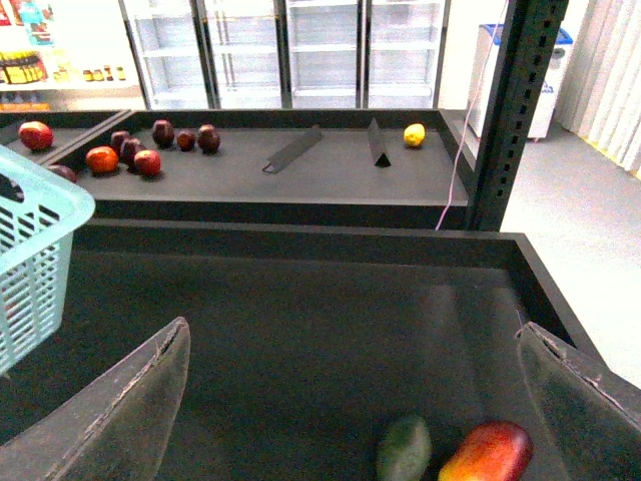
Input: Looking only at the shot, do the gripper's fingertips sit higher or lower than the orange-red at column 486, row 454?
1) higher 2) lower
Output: 1
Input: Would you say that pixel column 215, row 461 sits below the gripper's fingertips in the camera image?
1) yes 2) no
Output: 1
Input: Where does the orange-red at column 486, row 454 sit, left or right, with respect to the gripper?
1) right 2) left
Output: 1
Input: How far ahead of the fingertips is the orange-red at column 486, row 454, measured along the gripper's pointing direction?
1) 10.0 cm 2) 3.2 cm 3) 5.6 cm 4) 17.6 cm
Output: 4
